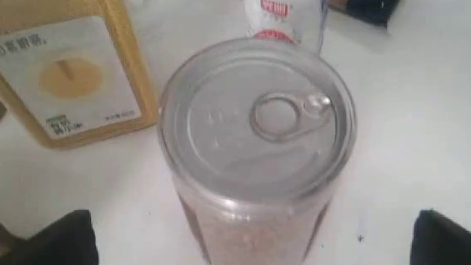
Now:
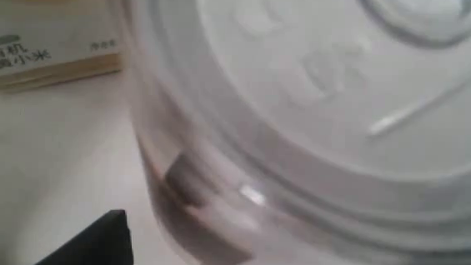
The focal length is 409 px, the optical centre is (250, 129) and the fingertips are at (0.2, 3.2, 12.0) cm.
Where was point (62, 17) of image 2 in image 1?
[86, 103]
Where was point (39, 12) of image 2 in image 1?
[75, 102]
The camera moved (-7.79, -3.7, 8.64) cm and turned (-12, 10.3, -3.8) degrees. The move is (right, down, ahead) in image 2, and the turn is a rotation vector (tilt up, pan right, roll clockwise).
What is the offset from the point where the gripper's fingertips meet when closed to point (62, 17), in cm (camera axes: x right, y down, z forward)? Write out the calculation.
Match in image 1: (86, 103)
Lens distortion: small
Without the rotation = (86, 103) rotated by (12, -10.3, 3.8) degrees = (-11, -8)
Parallax in x = -11 − 62 = -73 px
Pixels from centre = -11 − 250 = -261 px
Depth = (focal length × move right − pixels from centre × move ahead) ÷ parallax = (409 × (-7.79) − (-261) × 8.64) ÷ (-73) = (-3186.11 − (-2255.04)) ÷ (-73) = -931.07 ÷ (-73) = 12.8 cm
Right of the camera = (x − centre x) × depth ÷ focal length = (62 − 250) × 12.8 ÷ 409 = -5.9 cm
Down from the camera = (y − centre y) × depth ÷ focal length = (17 − 129) × 12.8 ÷ 409 = -3.5 cm
From the fingertips = (right, down, depth) − fingertips = (-5.9, -3.5, 12.8) − (0.2, 3.2, 12.0) = (-6.1, -6.7, 0.8) cm
Between the fingers? no
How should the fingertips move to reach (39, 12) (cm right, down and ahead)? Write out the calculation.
Match in image 1: (75, 102)
Lens distortion: small
Without the rotation = (75, 102) rotated by (12, -10.3, 3.8) degrees = (-25, -11)
Parallax in x = -25 − 39 = -64 px
Pixels from centre = -25 − 250 = -275 px
Depth = (focal length × move right − pixels from centre × move ahead) ÷ parallax = (409 × (-7.79) − (-275) × 8.64) ÷ (-64) = (-3186.11 − (-2376)) ÷ (-64) = -810.11 ÷ (-64) = 12.7 cm
Right of the camera = (x − centre x) × depth ÷ focal length = (39 − 250) × 12.7 ÷ 409 = -6.6 cm
Down from the camera = (y − centre y) × depth ÷ focal length = (12 − 129) × 12.7 ÷ 409 = -3.6 cm
From the fingertips = (right, down, depth) − fingertips = (-6.6, -3.6, 12.7) − (0.2, 3.2, 12.0) = (-6.8, -6.8, 0.7) cm
Between the fingers? no
